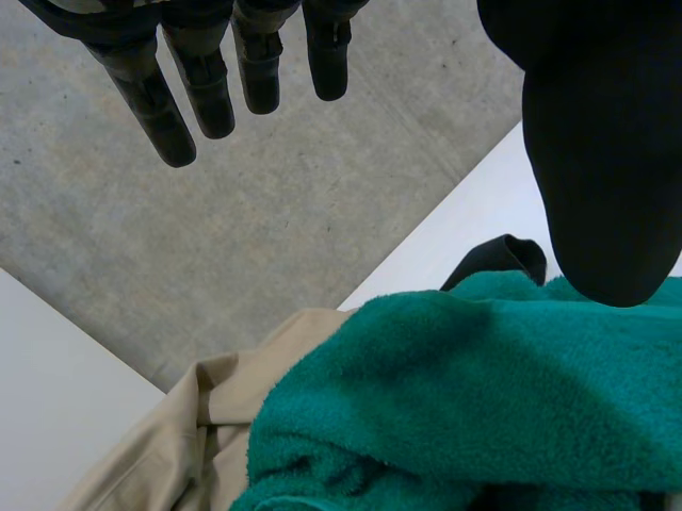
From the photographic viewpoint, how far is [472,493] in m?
0.198

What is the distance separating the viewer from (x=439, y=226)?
0.639m

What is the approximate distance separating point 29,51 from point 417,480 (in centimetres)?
67.8

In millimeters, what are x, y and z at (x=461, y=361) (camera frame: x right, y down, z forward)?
(63, 54, 221)

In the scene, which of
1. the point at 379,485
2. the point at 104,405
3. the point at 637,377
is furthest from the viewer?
the point at 104,405

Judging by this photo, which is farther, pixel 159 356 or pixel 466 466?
pixel 159 356

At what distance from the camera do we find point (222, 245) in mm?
633

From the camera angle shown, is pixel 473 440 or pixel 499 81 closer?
pixel 473 440

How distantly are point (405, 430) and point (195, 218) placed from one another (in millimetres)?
499

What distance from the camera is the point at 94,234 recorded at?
1.948ft

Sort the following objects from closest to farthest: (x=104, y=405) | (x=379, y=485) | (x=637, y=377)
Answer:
(x=637, y=377) < (x=379, y=485) < (x=104, y=405)

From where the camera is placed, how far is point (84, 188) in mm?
582

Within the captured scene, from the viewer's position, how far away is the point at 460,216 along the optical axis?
62.0cm

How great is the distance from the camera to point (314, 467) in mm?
236

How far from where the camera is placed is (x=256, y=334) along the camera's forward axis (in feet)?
2.185

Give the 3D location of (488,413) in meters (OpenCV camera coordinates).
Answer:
(0.070, 0.074, 0.200)

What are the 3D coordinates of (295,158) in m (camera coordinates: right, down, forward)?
(-0.070, -0.153, 0.634)

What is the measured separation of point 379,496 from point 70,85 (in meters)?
0.627

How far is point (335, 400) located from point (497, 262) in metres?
0.174

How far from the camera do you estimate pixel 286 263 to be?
65.7cm

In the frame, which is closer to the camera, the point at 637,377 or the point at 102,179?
the point at 637,377

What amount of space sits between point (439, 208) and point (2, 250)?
639mm

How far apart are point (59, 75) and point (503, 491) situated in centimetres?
68.1
